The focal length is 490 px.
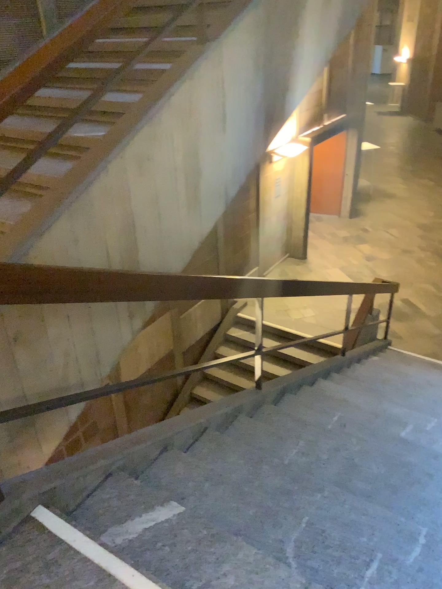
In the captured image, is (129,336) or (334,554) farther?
(129,336)

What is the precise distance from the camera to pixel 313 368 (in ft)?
14.0

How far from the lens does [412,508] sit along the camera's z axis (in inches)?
89.4

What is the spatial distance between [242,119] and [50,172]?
1085 mm

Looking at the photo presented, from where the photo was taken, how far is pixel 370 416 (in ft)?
11.3

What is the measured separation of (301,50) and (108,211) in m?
1.88

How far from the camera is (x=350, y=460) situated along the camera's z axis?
2.68 m

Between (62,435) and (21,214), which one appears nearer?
(21,214)

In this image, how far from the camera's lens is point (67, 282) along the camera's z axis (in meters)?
1.56

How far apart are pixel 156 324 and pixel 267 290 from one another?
739 millimetres

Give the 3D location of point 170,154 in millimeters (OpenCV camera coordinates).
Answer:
(-220, -595, 2168)

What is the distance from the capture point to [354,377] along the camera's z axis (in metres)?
4.38

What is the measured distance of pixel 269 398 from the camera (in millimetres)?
3324

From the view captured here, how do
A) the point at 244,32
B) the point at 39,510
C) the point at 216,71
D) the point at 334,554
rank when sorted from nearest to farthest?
the point at 39,510, the point at 334,554, the point at 216,71, the point at 244,32

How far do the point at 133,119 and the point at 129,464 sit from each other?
142 centimetres

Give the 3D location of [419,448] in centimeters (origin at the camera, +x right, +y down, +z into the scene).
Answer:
(123, 99, 302)

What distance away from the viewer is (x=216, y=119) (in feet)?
7.92

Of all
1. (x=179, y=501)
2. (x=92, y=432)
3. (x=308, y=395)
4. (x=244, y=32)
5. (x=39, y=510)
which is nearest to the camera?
(x=39, y=510)

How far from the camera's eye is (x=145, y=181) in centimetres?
208

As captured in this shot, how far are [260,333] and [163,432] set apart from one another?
1.44 metres

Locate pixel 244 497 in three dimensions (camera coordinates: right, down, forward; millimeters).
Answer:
(102, 889, 2078)

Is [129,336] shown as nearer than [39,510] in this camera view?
No

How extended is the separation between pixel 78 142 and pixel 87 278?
4.96 ft
